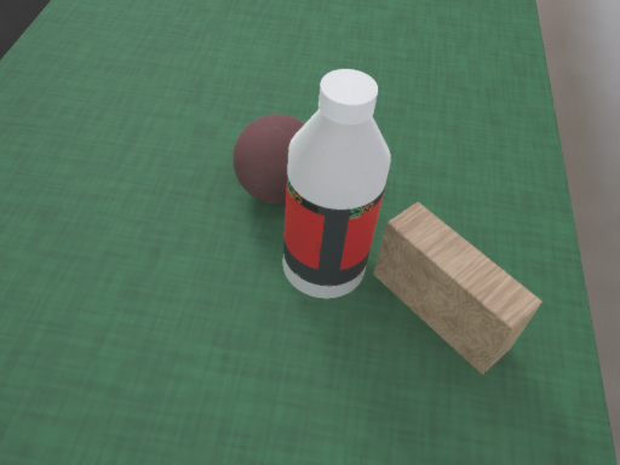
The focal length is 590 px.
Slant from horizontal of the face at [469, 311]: 90°
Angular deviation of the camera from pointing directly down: 40°
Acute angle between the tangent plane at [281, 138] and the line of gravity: 70°
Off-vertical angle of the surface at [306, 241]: 0°
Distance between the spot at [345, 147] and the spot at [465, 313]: 5 in
